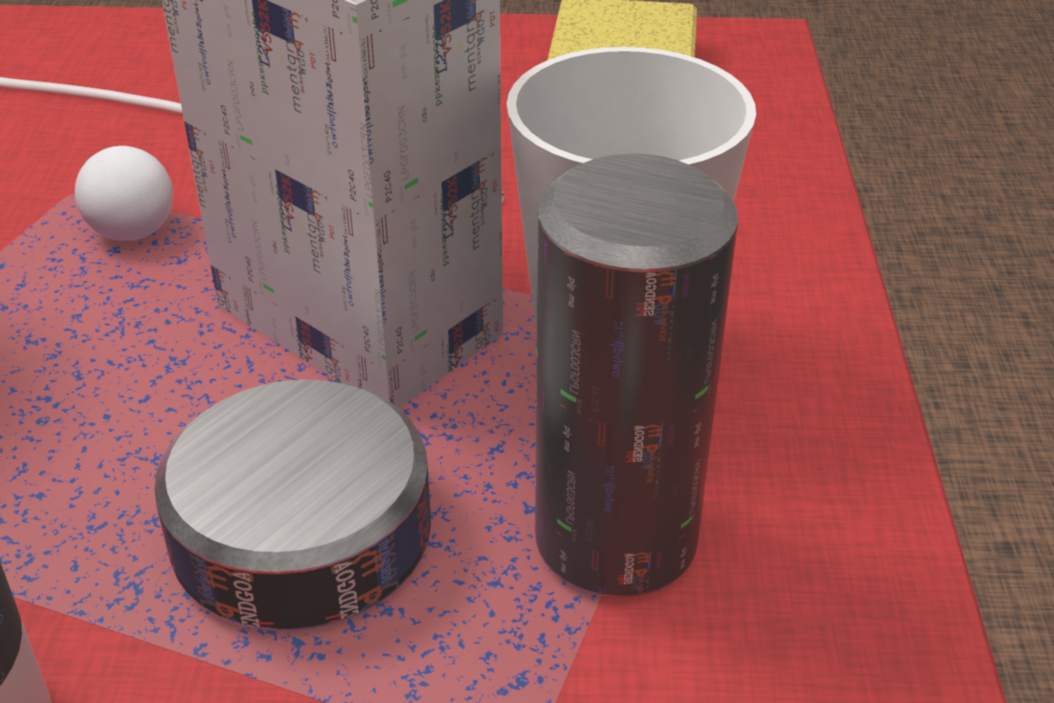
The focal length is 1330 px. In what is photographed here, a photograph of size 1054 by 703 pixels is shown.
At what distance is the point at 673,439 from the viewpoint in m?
0.373

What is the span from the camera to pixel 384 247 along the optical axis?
439 mm

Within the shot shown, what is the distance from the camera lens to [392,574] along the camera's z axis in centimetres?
40.8

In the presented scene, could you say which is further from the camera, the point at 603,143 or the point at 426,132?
the point at 603,143

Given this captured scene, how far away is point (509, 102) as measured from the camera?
1.425 feet

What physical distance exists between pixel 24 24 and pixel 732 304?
0.440 m

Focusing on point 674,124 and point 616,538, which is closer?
point 616,538

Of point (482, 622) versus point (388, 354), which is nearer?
point (482, 622)

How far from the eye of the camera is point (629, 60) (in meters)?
0.465

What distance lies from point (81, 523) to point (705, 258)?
0.234m

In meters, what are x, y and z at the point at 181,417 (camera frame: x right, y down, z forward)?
(-0.126, 0.024, 0.482)

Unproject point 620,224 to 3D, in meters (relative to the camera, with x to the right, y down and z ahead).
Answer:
(0.024, -0.033, 0.341)

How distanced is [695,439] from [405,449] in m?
0.095

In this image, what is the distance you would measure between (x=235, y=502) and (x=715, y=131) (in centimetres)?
20.5

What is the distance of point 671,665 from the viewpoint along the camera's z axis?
1.305 ft

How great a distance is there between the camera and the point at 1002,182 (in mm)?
2200

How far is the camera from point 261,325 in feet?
1.692
